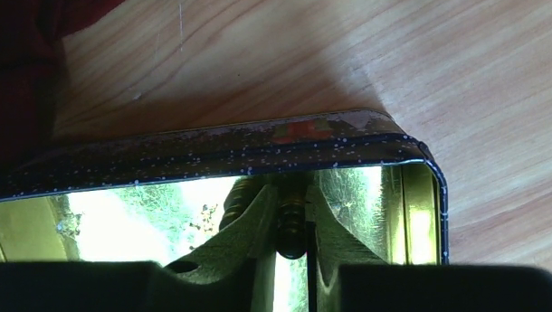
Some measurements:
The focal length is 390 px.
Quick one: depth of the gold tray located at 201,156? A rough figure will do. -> Approximately 5 inches.
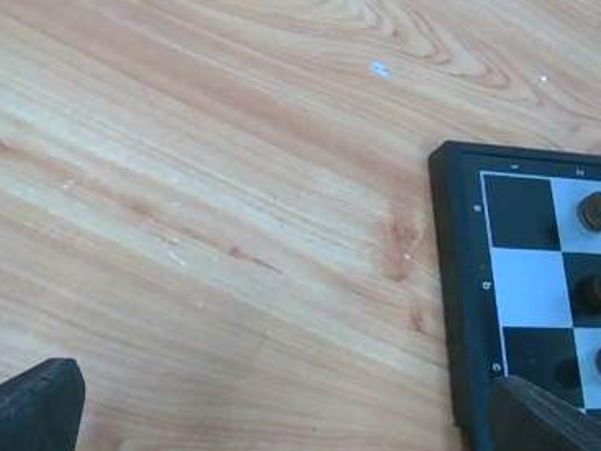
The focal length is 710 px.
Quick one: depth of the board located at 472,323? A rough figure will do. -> Approximately 10 inches.
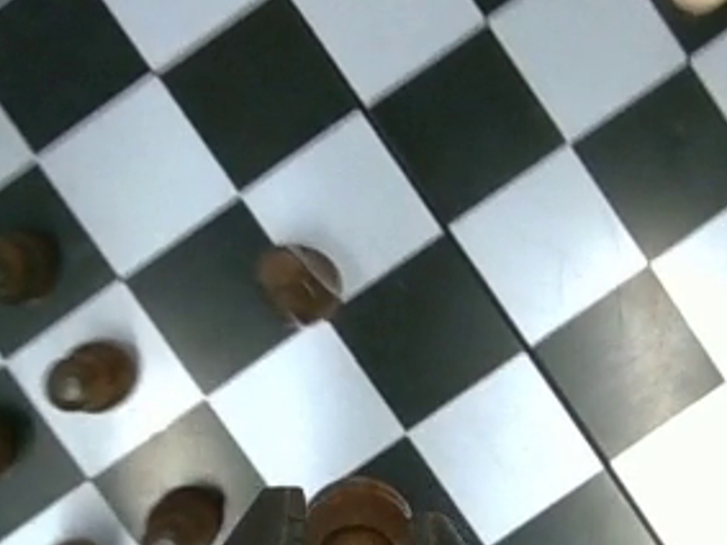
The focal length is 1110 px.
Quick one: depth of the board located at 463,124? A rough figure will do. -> Approximately 10 inches.
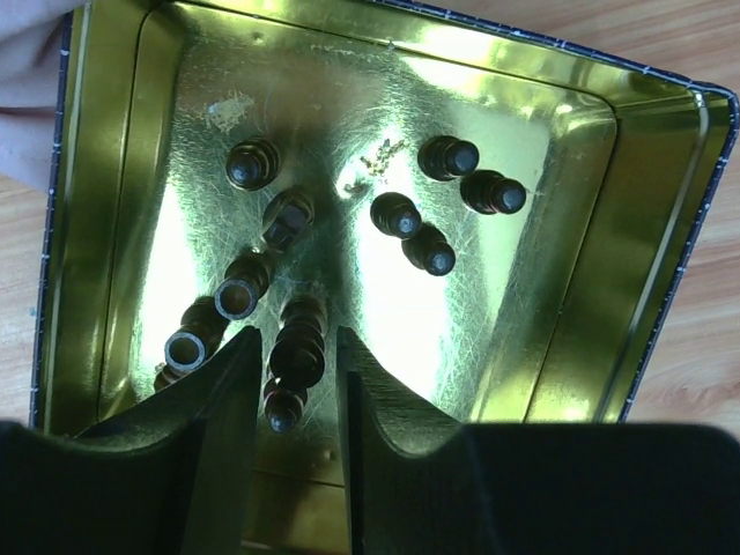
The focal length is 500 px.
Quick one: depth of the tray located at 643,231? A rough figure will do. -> Approximately 6 inches.
